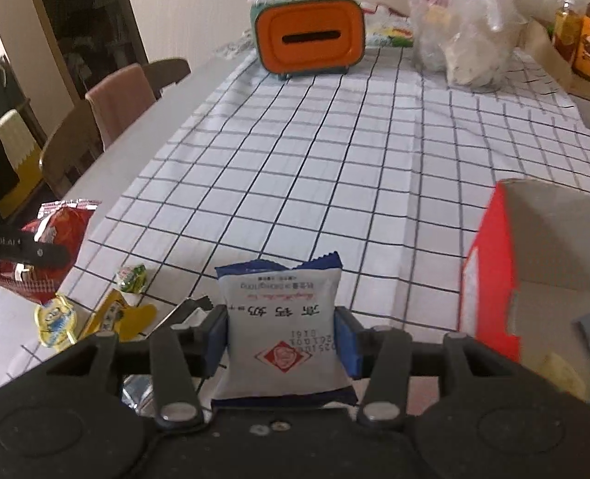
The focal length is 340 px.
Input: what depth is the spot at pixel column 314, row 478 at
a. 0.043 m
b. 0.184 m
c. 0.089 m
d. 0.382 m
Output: a.
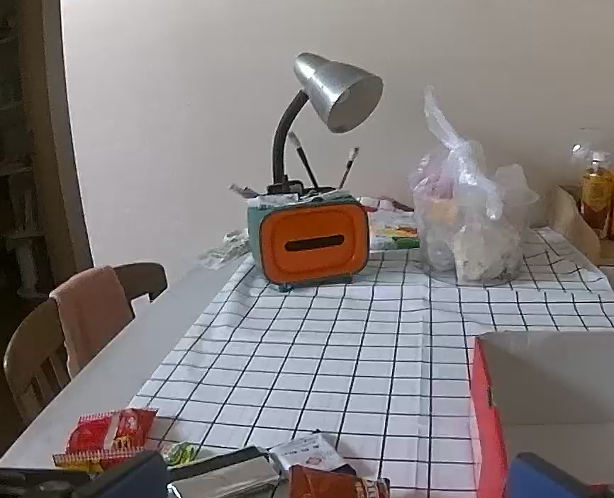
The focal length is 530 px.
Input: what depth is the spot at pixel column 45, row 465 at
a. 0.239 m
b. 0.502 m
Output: b.
